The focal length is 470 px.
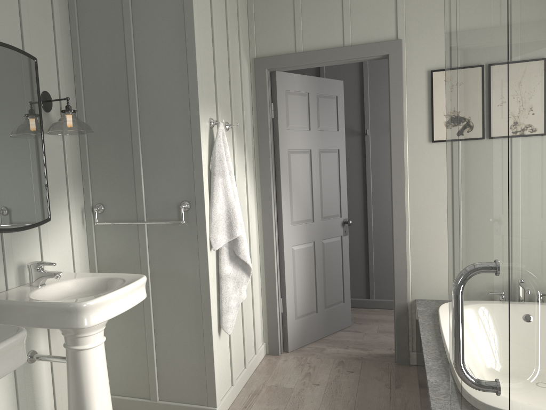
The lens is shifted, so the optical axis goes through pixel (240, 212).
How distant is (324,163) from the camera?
3.81m

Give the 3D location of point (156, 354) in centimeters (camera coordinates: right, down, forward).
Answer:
(-48, 82, 272)

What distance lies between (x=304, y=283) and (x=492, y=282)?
2.88 meters

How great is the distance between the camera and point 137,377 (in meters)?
2.77

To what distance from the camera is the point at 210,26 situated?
269cm

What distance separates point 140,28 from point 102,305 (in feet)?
4.91

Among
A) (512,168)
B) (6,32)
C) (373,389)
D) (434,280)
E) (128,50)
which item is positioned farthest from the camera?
(434,280)

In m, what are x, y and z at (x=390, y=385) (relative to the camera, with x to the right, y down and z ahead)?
(0.95, 1.09, 2.98)

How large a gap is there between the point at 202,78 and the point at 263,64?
951mm

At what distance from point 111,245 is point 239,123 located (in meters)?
1.16

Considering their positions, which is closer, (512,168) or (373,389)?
(512,168)

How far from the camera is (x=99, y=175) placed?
272cm

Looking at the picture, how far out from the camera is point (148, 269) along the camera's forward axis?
2.66 m

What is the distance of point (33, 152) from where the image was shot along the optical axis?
236 centimetres

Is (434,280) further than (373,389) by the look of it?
Yes

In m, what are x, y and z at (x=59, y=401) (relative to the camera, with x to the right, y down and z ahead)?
(-0.96, 1.00, 2.50)

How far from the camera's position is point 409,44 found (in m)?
3.08

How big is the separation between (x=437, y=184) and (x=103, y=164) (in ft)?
6.98

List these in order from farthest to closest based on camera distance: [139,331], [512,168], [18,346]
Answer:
[139,331] > [18,346] > [512,168]

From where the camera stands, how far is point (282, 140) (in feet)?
11.4

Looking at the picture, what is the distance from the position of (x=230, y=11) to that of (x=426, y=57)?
1305 millimetres

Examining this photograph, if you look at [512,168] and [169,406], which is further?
[169,406]

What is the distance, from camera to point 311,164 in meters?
3.70
